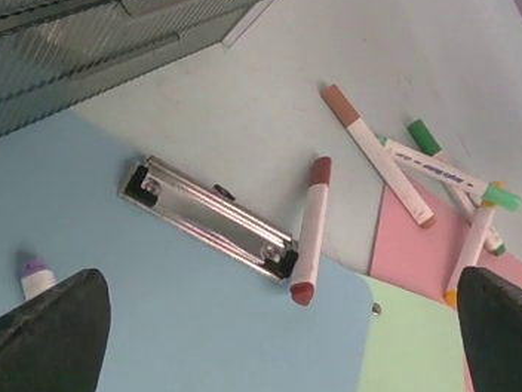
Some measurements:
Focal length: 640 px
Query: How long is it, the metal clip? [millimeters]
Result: 97 mm
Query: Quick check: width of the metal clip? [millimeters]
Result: 27 mm
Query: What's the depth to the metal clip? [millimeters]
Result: 321 mm
